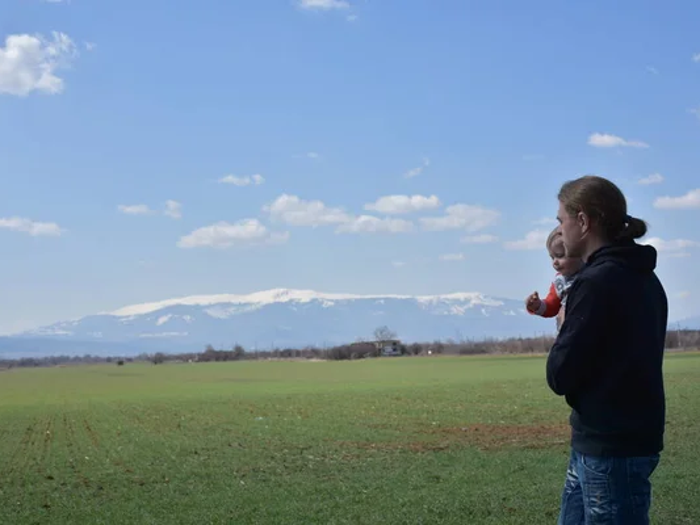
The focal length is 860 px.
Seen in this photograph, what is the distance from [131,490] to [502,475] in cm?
645

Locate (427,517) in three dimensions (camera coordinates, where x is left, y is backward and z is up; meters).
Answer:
(-0.98, -10.86, -3.22)

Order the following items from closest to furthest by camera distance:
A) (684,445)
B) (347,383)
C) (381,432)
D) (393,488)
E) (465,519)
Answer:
1. (465,519)
2. (393,488)
3. (684,445)
4. (381,432)
5. (347,383)

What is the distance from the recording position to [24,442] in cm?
2640

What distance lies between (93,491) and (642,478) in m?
13.3

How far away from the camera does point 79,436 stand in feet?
90.1

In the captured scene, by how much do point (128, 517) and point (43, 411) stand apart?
3304cm

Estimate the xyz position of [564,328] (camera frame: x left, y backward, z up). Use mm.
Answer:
(-957, -3843, -297)

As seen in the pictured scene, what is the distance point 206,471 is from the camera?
56.1ft

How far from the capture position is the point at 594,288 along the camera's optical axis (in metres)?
3.78

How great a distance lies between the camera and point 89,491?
1534 cm

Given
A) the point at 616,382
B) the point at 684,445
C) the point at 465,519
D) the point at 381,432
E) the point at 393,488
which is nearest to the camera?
the point at 616,382

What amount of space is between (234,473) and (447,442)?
20.1ft

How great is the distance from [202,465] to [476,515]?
885cm

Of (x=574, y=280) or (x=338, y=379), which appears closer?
(x=574, y=280)

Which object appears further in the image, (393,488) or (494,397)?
(494,397)

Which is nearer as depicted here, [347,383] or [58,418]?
[58,418]

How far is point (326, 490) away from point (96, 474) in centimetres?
625

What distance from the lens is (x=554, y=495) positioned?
1193 centimetres

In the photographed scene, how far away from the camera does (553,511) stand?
10.7 m

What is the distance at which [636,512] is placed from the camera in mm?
3822

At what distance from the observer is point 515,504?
11.4m

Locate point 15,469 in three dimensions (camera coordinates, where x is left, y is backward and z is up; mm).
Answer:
(7505, -19400, -4637)
